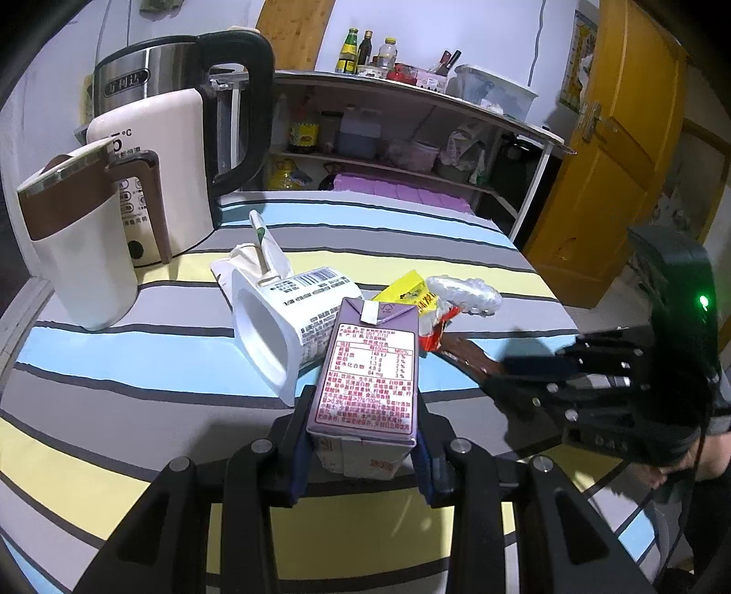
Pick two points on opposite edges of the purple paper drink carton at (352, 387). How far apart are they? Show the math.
Real size ≈ 3.6 cm
Edge pixels: (317, 383), (416, 395)
Size in pixels = √((416 - 317)² + (395 - 383)²) = 100 px
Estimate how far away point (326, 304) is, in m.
0.145
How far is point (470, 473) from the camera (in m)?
0.064
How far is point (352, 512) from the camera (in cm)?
11.4
